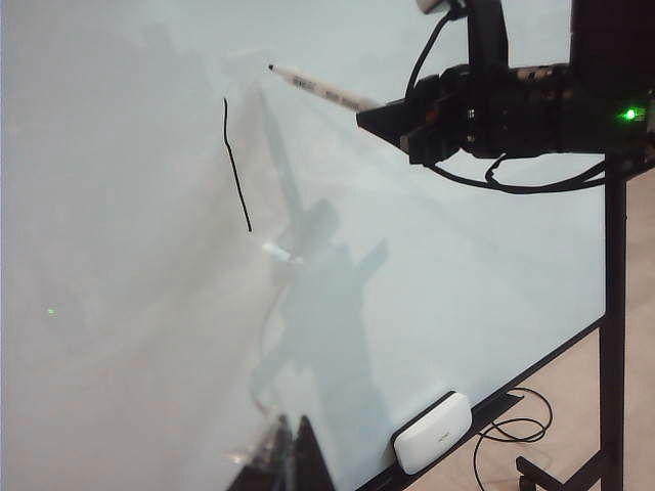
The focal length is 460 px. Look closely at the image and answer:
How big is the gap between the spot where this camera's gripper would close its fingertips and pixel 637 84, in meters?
0.270

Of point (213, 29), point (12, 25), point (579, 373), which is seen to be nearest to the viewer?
point (12, 25)

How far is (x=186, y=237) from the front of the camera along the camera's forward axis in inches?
17.12

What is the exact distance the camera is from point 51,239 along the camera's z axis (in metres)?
0.377

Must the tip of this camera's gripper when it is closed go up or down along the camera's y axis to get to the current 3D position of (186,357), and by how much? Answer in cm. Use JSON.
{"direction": "down", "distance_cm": 7.2}

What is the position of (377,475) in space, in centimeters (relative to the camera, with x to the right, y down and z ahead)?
(5.5, 31.0, 63.3)

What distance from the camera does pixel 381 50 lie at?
50.2 centimetres

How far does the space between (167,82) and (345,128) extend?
185 mm

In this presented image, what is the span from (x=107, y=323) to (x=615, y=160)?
1.354 ft

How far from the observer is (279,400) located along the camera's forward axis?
0.528 meters

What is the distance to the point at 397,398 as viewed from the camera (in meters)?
0.626

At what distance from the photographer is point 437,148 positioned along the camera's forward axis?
29.8cm

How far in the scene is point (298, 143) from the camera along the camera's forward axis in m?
0.475

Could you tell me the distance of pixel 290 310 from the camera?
0.511 m

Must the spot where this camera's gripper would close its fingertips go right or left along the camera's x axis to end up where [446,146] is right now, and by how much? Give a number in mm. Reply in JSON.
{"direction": "right", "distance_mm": 83}

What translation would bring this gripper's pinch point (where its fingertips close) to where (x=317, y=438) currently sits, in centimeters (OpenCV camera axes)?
(-1.4, 19.6, 47.4)

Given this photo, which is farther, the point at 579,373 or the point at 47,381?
the point at 579,373

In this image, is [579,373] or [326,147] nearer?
[326,147]

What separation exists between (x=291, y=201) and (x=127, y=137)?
0.164 metres

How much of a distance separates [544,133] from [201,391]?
39.2cm

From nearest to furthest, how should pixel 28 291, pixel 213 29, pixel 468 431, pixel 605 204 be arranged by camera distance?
pixel 28 291 → pixel 213 29 → pixel 468 431 → pixel 605 204

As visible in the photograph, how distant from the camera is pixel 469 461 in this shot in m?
1.443

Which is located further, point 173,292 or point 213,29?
point 173,292

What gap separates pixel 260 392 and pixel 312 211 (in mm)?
208

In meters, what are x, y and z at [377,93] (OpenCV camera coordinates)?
(0.045, -0.168, 0.510)

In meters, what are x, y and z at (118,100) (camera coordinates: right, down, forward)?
(-0.178, -0.119, 0.381)

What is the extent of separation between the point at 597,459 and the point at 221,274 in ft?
3.102
